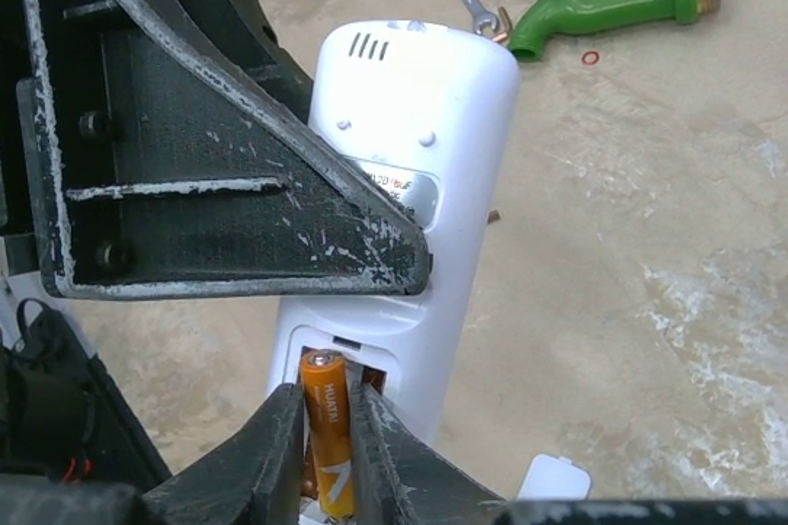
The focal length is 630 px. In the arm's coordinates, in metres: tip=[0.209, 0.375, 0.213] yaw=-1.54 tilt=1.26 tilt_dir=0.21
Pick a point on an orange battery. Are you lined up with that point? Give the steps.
Orange battery: pixel (322, 367)
Where the gripper would land if lowered straight down: (323, 399)
Gap right in the picture ≈ 0.003 m
Gap up in the picture ≈ 0.005 m
Picture right, in the arm's axes = (cos(yaw), sin(yaw)) = (cos(-1.54), sin(-1.54)) = (0.031, -1.000)
Picture up, in the arm's axes = (-sin(yaw), cos(yaw)) = (1.000, 0.031)
Move = gap right · picture right + gap up · picture up = 0.003 · (0.031, -1.000) + 0.005 · (1.000, 0.031) = (0.005, -0.003) m
New position = tip + move = (0.209, 0.375) + (0.005, -0.003) = (0.214, 0.372) m
Length of the move = √(0.005² + (-0.003)²) = 0.006 m
Lined up (within 0.02 m)? 0.006 < 0.02, so yes
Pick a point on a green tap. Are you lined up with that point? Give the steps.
Green tap: pixel (588, 6)
Where the gripper would land if lowered straight down: (323, 399)
Gap right in the picture ≈ 0.072 m
Gap up in the picture ≈ 0.237 m
Picture right, in the arm's axes = (cos(yaw), sin(yaw)) = (cos(-1.54), sin(-1.54)) = (0.031, -1.000)
Picture up, in the arm's axes = (-sin(yaw), cos(yaw)) = (1.000, 0.031)
Move = gap right · picture right + gap up · picture up = 0.072 · (0.031, -1.000) + 0.237 · (1.000, 0.031) = (0.239, -0.065) m
New position = tip + move = (0.209, 0.375) + (0.239, -0.065) = (0.448, 0.310) m
Length of the move = √(0.239² + (-0.065)²) = 0.248 m
Lined up (within 0.02 m)? 0.248 ≥ 0.02, so no
